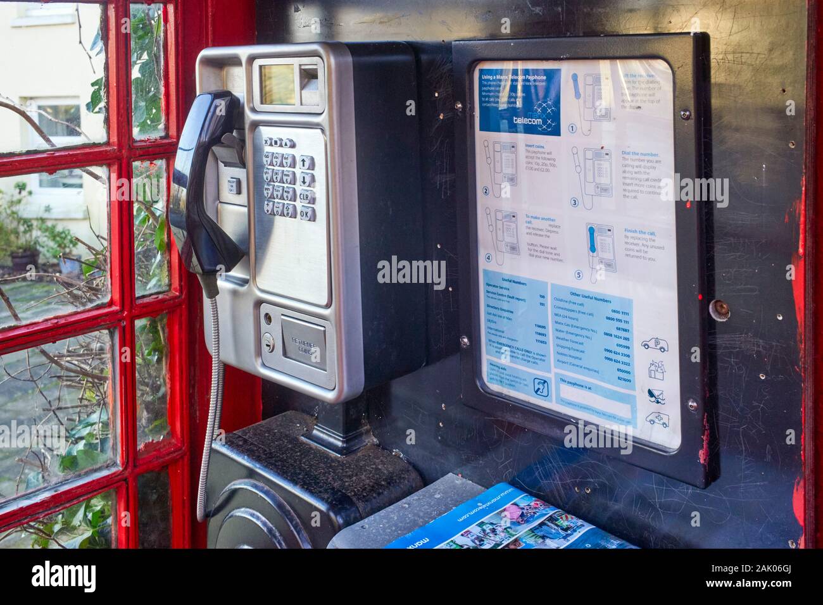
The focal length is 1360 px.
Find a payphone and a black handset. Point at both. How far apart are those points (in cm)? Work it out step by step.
Payphone: pixel (304, 219), depth ≈ 151.3 cm
Black handset: pixel (190, 189), depth ≈ 155.8 cm
Offset across the image ≈ 14.0 cm
Depth offset = 155.8 − 151.3 = 4.5 cm
Straight-line distance = √(offset across the image² + depth offset²) = √(14.0² + 4.5²) = 14.7 cm
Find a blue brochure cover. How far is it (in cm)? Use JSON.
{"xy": [507, 525], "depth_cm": 145.4}
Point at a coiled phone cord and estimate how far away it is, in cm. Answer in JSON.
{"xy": [213, 409], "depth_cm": 167.1}
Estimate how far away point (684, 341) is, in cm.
133.4
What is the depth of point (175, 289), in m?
1.730
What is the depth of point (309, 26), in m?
1.676
